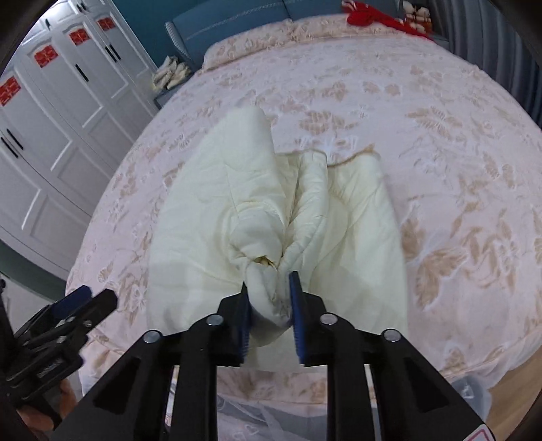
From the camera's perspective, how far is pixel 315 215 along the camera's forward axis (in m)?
0.174

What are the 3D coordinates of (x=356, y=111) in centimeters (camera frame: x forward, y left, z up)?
(39.8, -19.2, 26.7)

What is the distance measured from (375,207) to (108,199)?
2.738 feet

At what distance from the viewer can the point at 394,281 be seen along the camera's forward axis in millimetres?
166

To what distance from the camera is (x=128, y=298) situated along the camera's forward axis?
1.117 feet

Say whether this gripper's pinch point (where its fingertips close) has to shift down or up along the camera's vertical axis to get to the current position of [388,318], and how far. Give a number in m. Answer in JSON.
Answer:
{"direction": "down", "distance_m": 0.043}

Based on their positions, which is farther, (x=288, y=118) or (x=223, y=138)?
(x=288, y=118)

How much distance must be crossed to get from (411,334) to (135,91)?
230.8 centimetres

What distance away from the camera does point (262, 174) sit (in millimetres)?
185

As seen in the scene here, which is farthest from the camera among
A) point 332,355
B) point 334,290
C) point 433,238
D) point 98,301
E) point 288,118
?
point 288,118

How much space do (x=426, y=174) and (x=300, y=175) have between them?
0.756 ft

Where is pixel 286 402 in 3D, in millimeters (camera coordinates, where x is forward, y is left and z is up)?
(190, -17, -212)

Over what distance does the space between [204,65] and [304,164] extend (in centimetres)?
151.9

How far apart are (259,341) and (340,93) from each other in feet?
1.904

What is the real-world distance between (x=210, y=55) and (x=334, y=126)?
1.347 metres

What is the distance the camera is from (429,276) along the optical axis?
0.651 feet

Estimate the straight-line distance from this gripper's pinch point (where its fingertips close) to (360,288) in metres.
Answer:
0.092

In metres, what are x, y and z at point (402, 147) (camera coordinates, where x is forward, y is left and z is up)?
(0.308, -0.237, 0.147)

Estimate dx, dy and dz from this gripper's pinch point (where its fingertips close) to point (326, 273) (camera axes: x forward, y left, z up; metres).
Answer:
(0.060, -0.049, -0.006)

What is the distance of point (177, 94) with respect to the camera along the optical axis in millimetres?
1071

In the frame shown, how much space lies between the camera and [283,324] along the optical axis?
0.110 m

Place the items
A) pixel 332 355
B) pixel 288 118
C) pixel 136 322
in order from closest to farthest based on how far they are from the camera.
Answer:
pixel 332 355
pixel 136 322
pixel 288 118

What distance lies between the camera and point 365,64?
53.5 cm

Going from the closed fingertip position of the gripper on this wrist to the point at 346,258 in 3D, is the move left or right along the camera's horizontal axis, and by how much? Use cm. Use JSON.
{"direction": "right", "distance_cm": 6.9}

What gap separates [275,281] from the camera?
11.6cm

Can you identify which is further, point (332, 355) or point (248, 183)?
point (248, 183)

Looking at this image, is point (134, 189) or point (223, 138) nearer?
point (223, 138)
